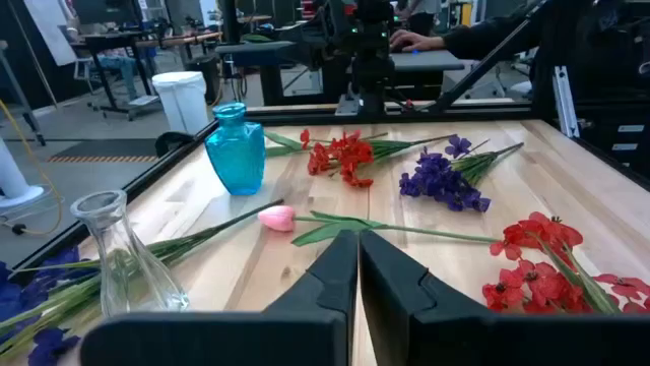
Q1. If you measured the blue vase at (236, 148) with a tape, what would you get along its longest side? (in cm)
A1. about 13.0 cm

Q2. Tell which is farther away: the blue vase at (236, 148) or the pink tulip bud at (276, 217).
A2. the blue vase

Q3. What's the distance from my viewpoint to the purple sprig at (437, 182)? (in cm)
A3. about 41.9 cm

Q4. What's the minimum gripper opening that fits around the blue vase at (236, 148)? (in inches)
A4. about 3.1 in

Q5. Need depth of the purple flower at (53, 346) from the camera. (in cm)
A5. about 26.0 cm

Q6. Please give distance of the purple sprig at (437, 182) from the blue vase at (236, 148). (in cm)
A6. about 26.9 cm

